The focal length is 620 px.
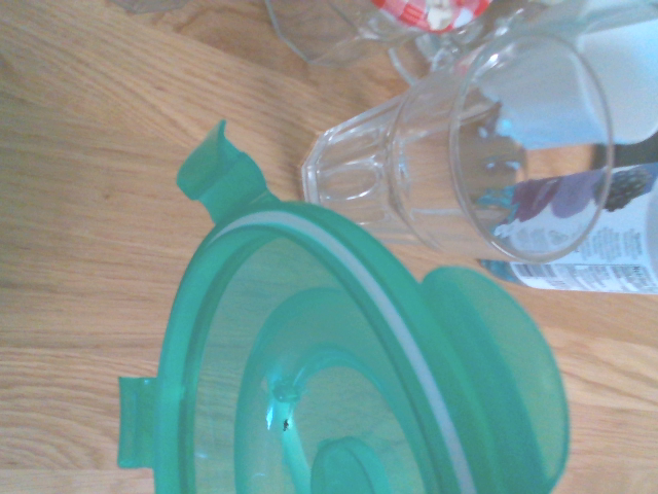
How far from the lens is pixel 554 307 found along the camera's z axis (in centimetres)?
43.9

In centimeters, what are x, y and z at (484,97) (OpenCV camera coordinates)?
(6.8, -6.4, 27.6)

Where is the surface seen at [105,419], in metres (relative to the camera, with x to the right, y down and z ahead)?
(-0.102, 0.081, 0.286)

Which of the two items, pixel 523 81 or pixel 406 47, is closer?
pixel 523 81

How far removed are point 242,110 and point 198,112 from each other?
0.074 ft

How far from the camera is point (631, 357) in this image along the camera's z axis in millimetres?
489

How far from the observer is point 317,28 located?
0.322 m

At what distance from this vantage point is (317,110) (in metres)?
0.336

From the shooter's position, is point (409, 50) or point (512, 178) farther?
point (409, 50)

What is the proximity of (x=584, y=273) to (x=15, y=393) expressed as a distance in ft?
0.879

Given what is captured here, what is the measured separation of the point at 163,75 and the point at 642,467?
18.56 inches

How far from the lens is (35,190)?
271 millimetres

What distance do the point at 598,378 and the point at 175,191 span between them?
1.140ft

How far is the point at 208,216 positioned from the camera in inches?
12.17

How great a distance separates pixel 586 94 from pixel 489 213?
0.216ft

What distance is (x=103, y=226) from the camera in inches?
11.23

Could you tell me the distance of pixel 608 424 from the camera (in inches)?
18.97

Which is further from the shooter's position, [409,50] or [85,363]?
[409,50]

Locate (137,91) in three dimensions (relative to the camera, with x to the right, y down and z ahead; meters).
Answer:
(-0.090, -0.070, 0.291)

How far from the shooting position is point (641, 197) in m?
0.270

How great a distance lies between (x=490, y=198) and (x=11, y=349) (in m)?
0.220
